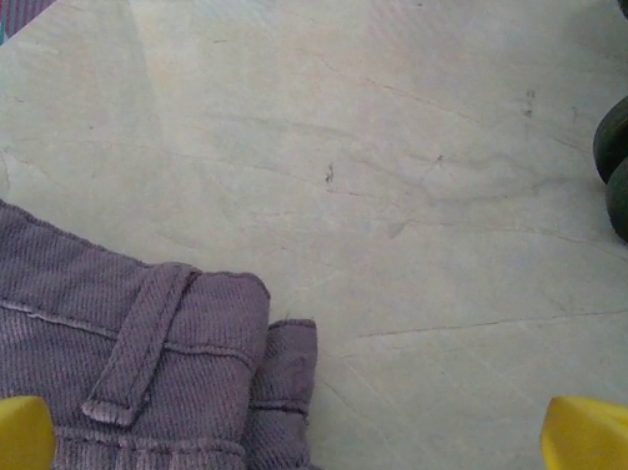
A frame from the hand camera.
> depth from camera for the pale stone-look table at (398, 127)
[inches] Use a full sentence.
The distance from the camera to the pale stone-look table at (398, 127) is 9.7 inches.
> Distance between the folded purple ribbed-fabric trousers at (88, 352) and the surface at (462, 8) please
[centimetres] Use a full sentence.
The distance separating the folded purple ribbed-fabric trousers at (88, 352) and the surface at (462, 8) is roughly 31.7 centimetres.
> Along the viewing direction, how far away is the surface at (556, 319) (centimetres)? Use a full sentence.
The surface at (556, 319) appears at a camera distance of 17.6 centimetres.
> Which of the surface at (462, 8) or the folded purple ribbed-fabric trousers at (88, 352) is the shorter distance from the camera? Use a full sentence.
Weighing the surface at (462, 8) against the folded purple ribbed-fabric trousers at (88, 352) for camera distance, the nearer is the folded purple ribbed-fabric trousers at (88, 352).
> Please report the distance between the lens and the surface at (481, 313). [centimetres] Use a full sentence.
From where the picture was taken, the surface at (481, 313) is about 17.7 centimetres away.
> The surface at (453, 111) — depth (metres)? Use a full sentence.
The surface at (453, 111) lies at roughly 0.255 metres from the camera.
